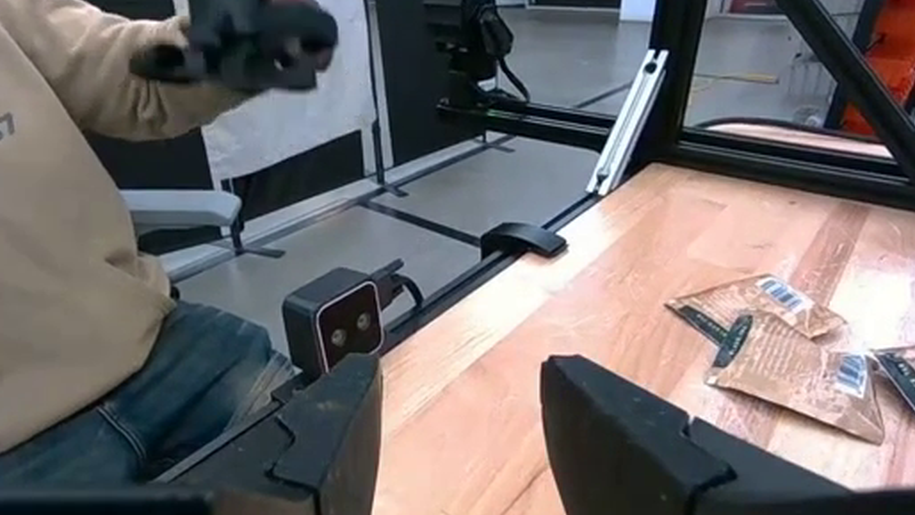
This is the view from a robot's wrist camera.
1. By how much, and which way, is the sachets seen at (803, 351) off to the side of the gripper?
20.4 centimeters right, roughly.
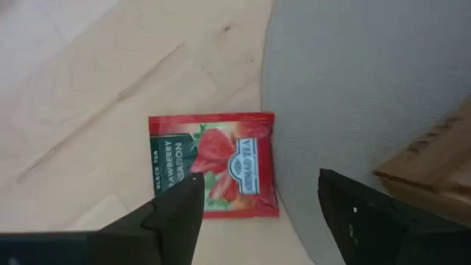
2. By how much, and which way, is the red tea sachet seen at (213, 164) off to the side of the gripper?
2.4 centimeters left, roughly.
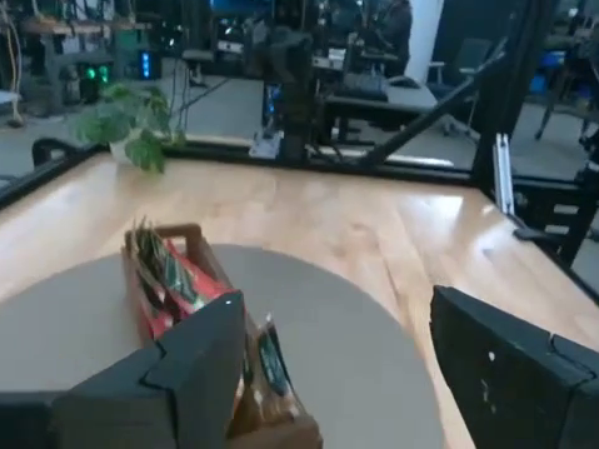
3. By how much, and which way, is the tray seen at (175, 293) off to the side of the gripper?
8.9 centimeters left, roughly.
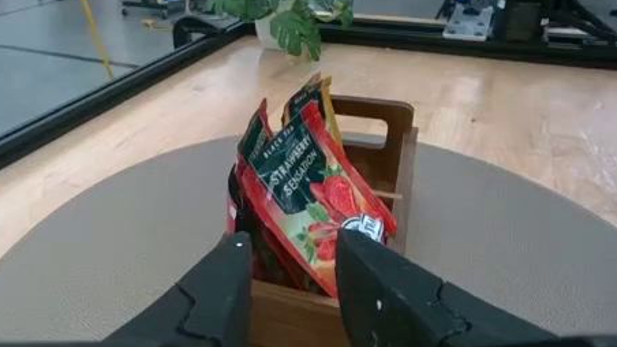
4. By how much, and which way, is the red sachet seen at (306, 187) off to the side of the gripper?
1.3 centimeters right, roughly.
